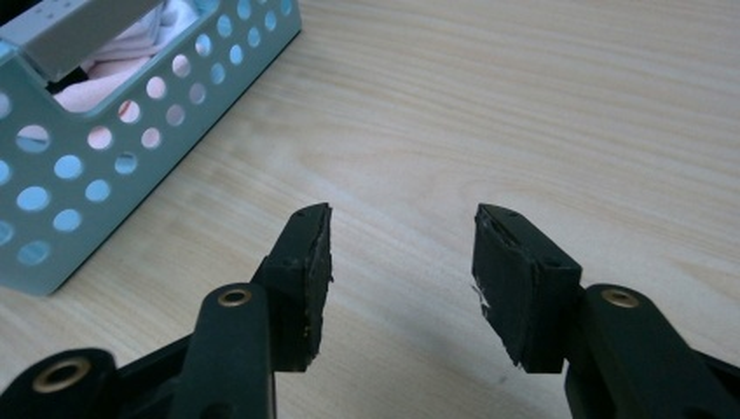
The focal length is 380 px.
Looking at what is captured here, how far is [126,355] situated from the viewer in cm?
13.7

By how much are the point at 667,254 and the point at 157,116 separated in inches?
8.21

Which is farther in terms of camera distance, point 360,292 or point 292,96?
point 292,96

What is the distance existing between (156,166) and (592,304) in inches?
6.83

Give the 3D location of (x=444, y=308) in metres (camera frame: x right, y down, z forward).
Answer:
(0.027, 0.036, 0.136)

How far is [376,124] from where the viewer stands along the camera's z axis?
18.6 centimetres

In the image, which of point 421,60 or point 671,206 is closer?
point 671,206

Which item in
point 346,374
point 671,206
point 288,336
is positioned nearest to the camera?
point 288,336

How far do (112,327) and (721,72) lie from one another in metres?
0.294

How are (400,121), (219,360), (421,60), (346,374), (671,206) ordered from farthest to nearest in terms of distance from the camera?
(421,60), (400,121), (671,206), (346,374), (219,360)

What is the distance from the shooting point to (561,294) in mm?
70

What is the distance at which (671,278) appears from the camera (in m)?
0.134

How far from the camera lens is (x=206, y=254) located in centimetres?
15.7

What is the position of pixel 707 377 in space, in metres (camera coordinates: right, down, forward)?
(0.044, 0.022, 0.050)

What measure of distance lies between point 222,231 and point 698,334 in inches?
7.00

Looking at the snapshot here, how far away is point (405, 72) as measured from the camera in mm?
204

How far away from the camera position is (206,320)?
0.204ft

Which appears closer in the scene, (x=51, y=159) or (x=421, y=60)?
(x=51, y=159)

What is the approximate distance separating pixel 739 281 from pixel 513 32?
157mm

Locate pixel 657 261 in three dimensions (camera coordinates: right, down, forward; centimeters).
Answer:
(10.5, 1.9, 13.8)

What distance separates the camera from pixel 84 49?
0.114 metres

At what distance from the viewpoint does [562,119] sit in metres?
0.177

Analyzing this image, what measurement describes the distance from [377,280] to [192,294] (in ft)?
0.238
